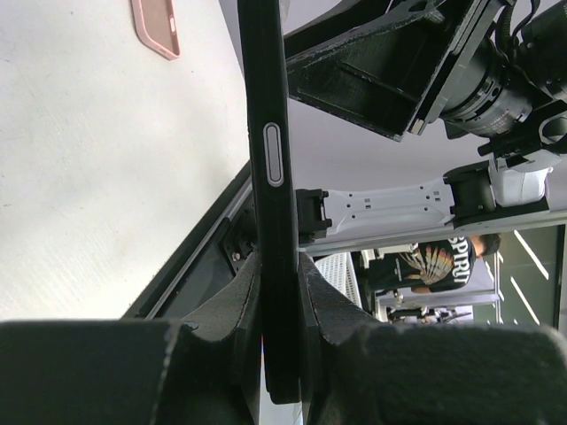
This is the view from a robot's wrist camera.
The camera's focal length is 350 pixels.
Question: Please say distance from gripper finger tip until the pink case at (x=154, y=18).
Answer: 17.1 in

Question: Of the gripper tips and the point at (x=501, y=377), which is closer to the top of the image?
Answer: the gripper tips

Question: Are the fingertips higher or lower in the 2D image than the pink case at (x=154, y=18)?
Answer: lower

